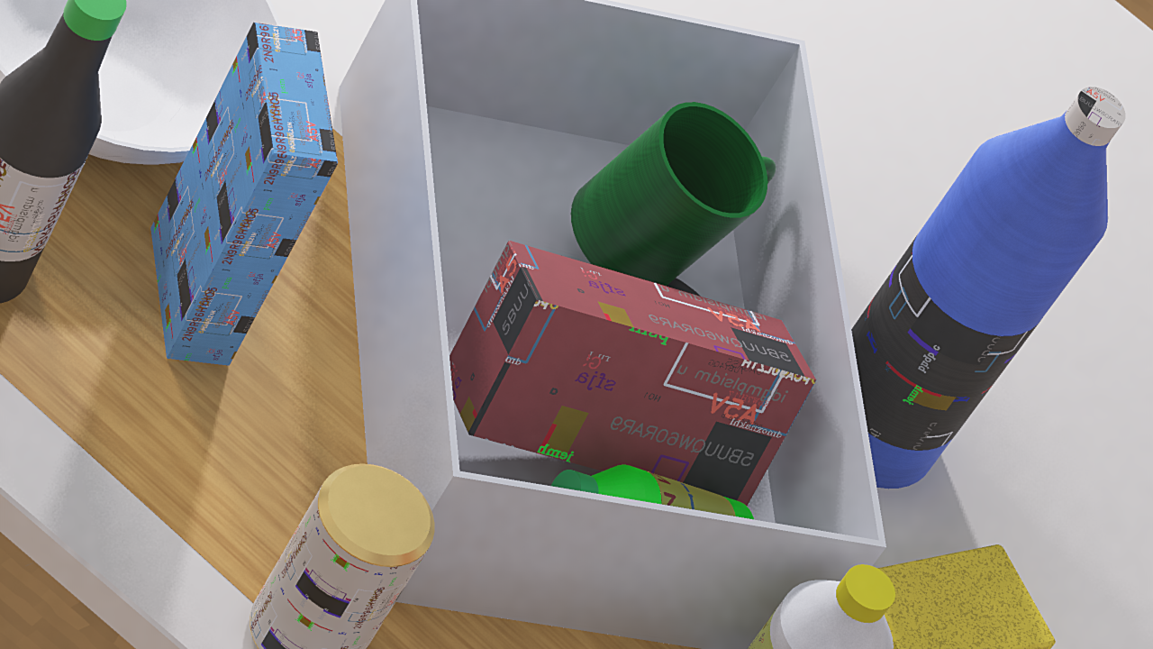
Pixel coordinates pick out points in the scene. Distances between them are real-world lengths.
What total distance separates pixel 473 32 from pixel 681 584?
0.39 meters

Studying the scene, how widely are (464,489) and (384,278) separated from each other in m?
0.20

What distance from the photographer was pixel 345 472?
240.9 cm

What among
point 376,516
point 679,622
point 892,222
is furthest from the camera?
point 892,222

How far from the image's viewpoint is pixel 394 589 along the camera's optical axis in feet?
7.91

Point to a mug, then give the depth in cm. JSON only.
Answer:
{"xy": [671, 195], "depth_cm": 263.5}

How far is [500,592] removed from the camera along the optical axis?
2530mm

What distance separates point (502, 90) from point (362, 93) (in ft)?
0.33

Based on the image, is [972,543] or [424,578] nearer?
[424,578]

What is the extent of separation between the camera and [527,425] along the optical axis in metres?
2.56

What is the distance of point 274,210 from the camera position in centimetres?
247.8

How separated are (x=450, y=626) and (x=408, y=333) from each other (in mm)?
168

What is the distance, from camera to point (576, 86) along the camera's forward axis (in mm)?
2770

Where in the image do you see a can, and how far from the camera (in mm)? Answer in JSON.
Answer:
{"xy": [344, 562], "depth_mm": 2388}

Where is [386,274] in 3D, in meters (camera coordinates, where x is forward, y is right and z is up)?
(2.607, -0.110, 0.029)

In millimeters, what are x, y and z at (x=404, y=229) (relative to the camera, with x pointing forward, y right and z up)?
(2589, -98, 55)

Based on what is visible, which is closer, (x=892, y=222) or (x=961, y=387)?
(x=961, y=387)

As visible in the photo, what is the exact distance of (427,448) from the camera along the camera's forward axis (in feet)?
8.16

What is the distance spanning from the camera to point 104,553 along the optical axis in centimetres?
247.1
